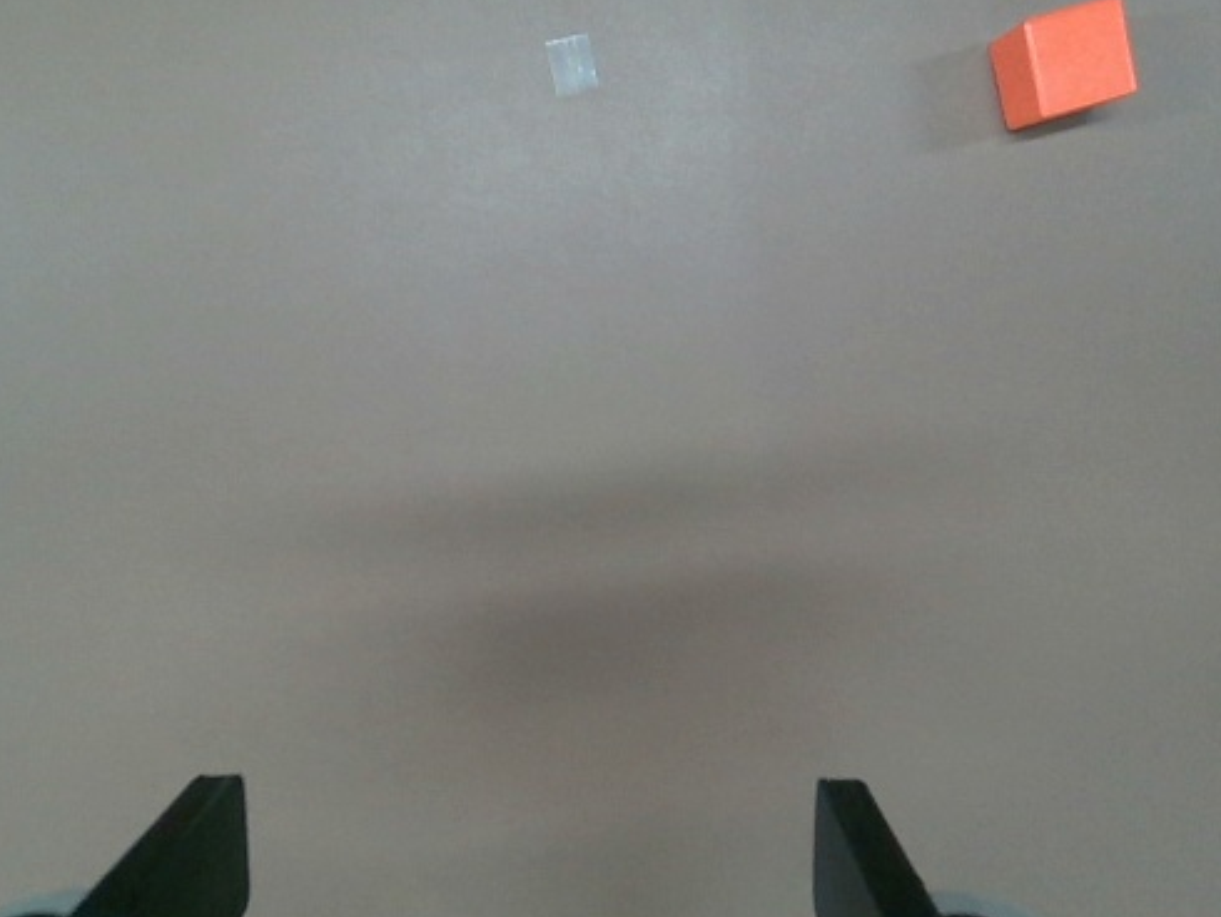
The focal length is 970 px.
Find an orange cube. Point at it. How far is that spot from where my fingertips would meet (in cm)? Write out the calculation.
Where the fingertips would meet: at (535, 799), depth: about 16.4 cm
Orange cube: at (1062, 63), depth: about 48.7 cm
Ahead = object depth - fingertip depth = 48.7 - 16.4 = 32.3 cm
Right of the fingertips: about 24.7 cm
Down from the fingertips: about -25.1 cm
Total distance = sqrt(ahead^2 + right^2 + down^2) = sqrt(32.3^2 + 24.7^2 + (-25.1)^2) = 47.8 cm
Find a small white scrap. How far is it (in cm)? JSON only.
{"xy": [574, 73], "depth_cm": 53.7}
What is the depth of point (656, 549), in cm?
58.1
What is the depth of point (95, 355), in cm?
57.1
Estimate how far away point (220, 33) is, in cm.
53.8
